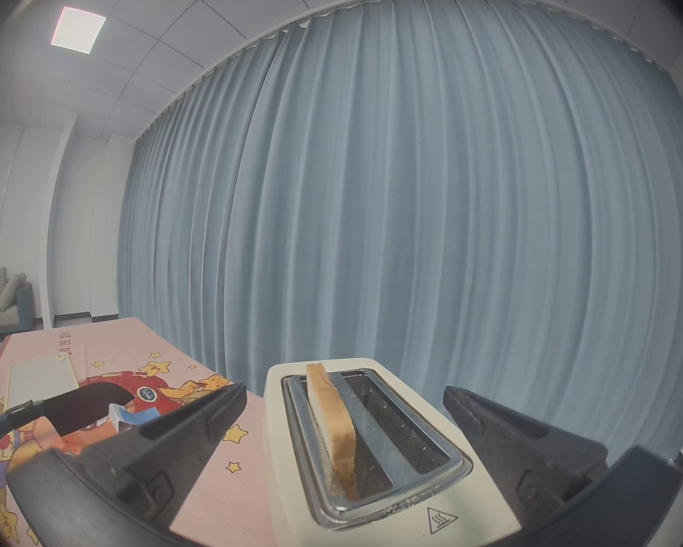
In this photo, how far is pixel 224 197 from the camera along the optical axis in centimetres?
108.6

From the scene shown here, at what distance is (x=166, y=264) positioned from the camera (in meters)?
1.430

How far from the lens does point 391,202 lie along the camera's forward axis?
727 millimetres

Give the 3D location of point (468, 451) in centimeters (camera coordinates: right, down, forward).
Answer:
(8.0, 11.2, 9.4)

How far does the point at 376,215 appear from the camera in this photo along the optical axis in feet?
2.465

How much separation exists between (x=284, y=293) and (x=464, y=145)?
93.7 cm

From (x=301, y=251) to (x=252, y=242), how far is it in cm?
33.4

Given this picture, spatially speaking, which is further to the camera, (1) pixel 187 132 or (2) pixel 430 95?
(1) pixel 187 132

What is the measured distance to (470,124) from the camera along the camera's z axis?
23.99 inches

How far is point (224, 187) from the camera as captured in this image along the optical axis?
109.0 cm

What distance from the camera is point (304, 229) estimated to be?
2.858 ft

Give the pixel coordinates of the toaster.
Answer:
[364,501]

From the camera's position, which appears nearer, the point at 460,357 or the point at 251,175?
the point at 460,357

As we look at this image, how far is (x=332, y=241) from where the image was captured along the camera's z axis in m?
0.815

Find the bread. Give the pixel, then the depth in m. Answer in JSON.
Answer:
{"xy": [331, 425], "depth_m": 0.091}

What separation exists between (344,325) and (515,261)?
651 millimetres

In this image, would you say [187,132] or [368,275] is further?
[187,132]

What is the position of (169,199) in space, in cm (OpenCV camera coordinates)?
(-143.0, -62.7, 143.0)

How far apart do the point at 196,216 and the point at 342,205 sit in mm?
1047
